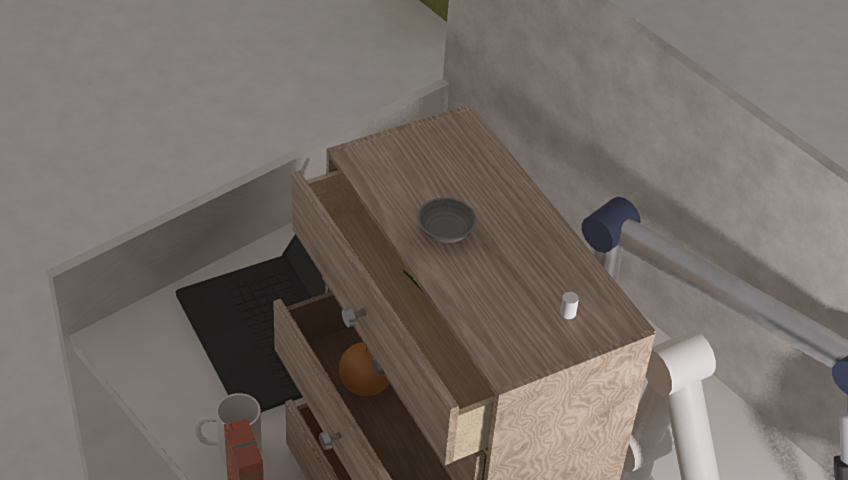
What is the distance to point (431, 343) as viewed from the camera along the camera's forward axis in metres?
2.074

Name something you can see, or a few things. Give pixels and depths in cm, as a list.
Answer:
- cylinder [569,305]: 193.5 cm

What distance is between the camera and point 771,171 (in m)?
2.382

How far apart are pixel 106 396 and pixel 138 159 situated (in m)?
1.575

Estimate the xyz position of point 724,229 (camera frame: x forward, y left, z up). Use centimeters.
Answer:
(253.4, -49.8, 1.7)

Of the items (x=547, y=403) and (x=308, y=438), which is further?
(x=308, y=438)

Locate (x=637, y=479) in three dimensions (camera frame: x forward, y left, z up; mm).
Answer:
(2448, -342, -383)

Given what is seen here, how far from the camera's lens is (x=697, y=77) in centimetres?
242.4

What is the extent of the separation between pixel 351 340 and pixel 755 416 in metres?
0.759

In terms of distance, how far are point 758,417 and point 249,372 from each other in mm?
892

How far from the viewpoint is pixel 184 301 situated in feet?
9.104

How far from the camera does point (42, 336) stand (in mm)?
3887

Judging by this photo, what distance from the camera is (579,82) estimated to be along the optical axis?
2.675 metres

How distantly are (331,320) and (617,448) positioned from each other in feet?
1.719

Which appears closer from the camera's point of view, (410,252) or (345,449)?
(410,252)

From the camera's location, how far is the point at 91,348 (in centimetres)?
270.2

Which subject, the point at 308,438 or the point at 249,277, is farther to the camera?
the point at 249,277

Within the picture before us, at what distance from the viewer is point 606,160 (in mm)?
2711
